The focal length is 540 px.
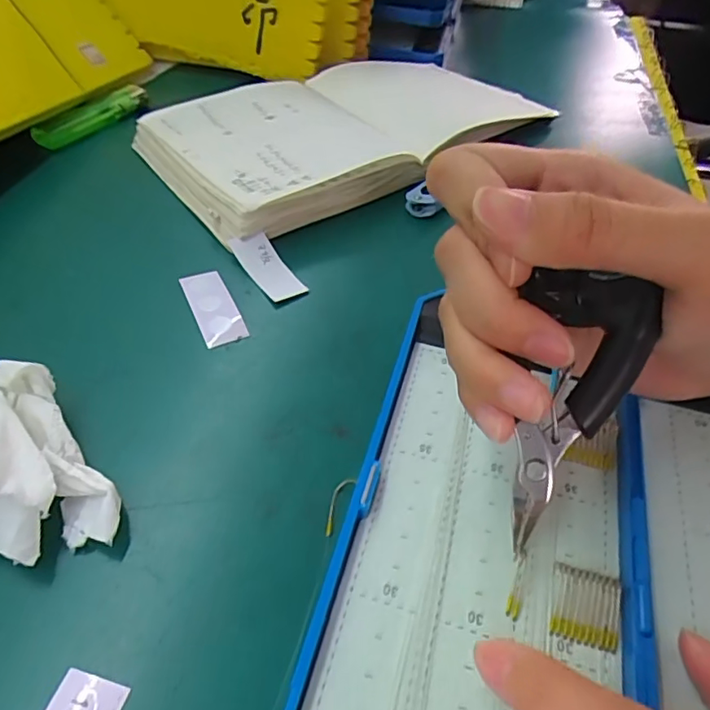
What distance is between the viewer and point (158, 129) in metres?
0.313

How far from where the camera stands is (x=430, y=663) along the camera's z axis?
15.0 cm

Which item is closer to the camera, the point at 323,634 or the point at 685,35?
the point at 323,634

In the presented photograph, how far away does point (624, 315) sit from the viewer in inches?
5.89

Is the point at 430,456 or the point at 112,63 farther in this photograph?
the point at 112,63

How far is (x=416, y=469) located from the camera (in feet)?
0.623

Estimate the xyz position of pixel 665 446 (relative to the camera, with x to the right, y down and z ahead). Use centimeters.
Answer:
(11.4, 3.4, 19.9)

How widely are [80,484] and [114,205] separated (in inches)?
8.51

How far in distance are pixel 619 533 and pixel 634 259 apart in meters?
0.094

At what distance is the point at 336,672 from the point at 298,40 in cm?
39.4

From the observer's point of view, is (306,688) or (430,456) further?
(430,456)

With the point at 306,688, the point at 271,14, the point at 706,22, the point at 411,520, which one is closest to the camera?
the point at 306,688

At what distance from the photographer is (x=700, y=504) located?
185mm

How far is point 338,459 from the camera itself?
19.6cm

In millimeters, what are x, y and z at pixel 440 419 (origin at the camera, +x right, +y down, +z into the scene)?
(32, 24, 204)

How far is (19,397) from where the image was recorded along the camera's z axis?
187mm

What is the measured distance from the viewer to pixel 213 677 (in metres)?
0.148

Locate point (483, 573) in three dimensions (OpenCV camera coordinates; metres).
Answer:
(0.039, 0.067, 0.167)

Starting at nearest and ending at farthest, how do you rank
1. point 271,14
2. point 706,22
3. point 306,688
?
point 306,688, point 271,14, point 706,22

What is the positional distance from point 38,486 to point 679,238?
189mm

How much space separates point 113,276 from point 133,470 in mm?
158

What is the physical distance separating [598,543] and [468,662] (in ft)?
0.191

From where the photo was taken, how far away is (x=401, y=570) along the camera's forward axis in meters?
0.166
